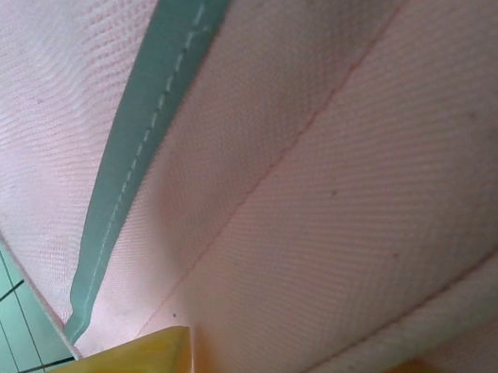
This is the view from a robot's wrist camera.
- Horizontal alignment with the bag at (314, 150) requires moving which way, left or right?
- Right
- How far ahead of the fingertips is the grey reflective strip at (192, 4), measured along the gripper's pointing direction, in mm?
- About 20mm
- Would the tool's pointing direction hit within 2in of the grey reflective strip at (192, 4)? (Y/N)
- N
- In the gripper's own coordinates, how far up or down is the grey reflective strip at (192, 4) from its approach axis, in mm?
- 75mm up
